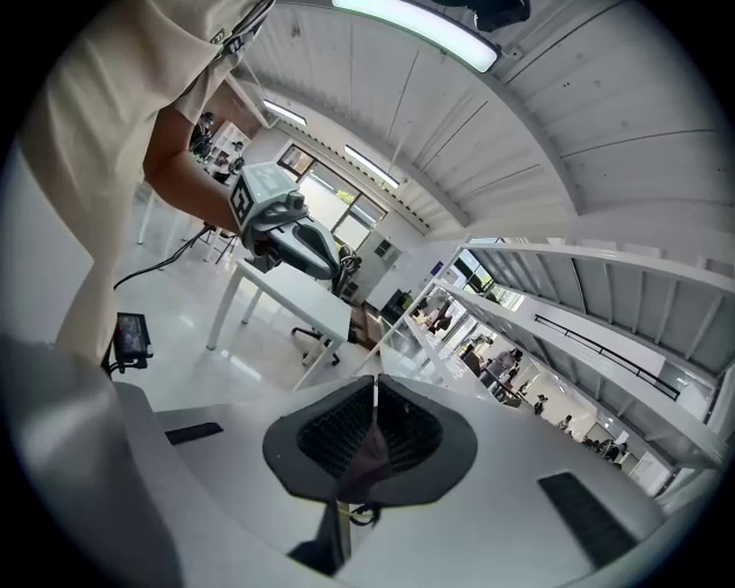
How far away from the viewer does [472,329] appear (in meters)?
5.836

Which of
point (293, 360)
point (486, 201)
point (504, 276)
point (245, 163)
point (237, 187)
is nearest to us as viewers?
point (237, 187)

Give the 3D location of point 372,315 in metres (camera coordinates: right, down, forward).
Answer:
(-0.042, 0.519, 4.172)

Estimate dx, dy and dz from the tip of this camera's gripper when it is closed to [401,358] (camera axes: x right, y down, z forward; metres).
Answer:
(0.272, 0.588, 1.530)

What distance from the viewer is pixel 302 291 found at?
119.6 cm

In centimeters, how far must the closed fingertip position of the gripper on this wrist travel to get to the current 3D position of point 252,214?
22.5

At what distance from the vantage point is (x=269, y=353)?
1.415m

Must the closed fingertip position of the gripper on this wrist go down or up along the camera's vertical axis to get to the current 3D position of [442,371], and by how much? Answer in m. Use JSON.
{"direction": "down", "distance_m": 0.357}

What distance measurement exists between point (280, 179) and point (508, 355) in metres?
4.427

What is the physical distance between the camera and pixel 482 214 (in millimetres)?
2359

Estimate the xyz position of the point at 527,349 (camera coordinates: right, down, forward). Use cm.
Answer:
(106.4, 38.8, 94.0)

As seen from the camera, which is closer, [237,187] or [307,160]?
[237,187]

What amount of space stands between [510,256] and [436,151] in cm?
184.2

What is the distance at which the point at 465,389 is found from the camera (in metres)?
0.720

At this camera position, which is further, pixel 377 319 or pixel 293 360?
pixel 377 319

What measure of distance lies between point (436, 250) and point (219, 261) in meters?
4.935

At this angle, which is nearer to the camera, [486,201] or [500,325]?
[500,325]

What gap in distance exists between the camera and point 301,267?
0.224 metres

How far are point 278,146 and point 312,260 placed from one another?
606.1 cm

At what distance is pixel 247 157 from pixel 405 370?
6.455 m

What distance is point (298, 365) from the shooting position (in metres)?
1.538

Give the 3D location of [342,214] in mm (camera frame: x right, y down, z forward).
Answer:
(-905, -2285, 4655)

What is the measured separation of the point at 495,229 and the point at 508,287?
3.511 feet

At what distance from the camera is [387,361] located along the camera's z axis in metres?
1.423

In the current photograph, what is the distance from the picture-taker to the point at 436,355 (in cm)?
96.8

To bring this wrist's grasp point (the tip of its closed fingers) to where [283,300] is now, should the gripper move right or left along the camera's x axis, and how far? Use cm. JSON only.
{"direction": "left", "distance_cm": 53.4}

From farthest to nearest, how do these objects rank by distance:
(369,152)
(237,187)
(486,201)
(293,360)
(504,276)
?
(369,152) > (486,201) > (293,360) > (504,276) > (237,187)
